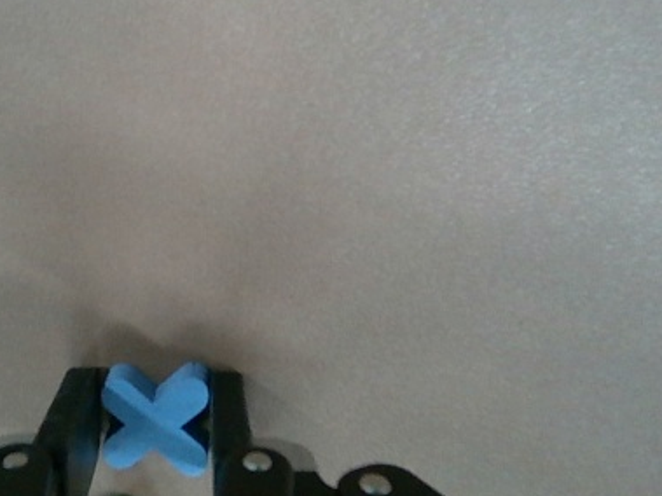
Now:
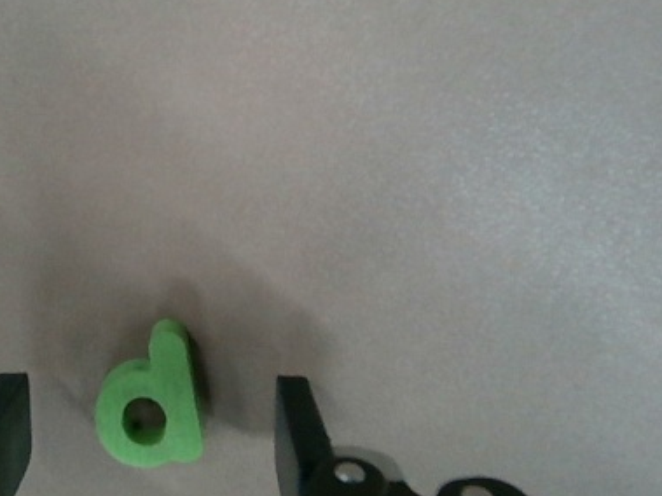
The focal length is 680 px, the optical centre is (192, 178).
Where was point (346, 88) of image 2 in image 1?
[233, 253]
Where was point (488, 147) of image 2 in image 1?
[382, 279]
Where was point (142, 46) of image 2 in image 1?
[31, 256]
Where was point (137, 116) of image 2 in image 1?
[43, 320]
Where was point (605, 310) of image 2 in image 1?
[535, 403]
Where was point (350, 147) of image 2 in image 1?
[250, 306]
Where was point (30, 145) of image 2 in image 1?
out of view
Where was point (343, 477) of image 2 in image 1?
on the gripper
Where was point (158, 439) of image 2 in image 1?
out of view
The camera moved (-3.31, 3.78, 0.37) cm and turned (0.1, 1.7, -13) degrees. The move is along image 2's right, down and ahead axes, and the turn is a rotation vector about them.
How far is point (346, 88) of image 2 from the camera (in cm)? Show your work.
Same point in image 1: (233, 253)
Lens distortion: small
Without the rotation = (233, 253) rotated by (-0.1, -1.7, 13) degrees = (195, 259)
Shift in y = 259 - 88 = 171 px
Pixels from centre = 259 - 178 = 81 px
Depth = (focal length * move down - pixels from centre * move ahead) / shift = (680 * 3.78 - 81 * 0.37) / 171 = (2570.4 - 29.97) / 171 = 2540.43 / 171 = 14.9 cm
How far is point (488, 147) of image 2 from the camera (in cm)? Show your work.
Same point in image 1: (382, 279)
Lens distortion: small
Without the rotation = (382, 279) rotated by (-0.1, -1.7, 13) degrees = (333, 317)
Shift in y = 317 - 147 = 170 px
Pixels from centre = 317 - 178 = 139 px
Depth = (focal length * move down - pixels from centre * move ahead) / shift = (680 * 3.78 - 139 * 0.37) / 170 = (2570.4 - 51.43) / 170 = 2518.97 / 170 = 14.8 cm
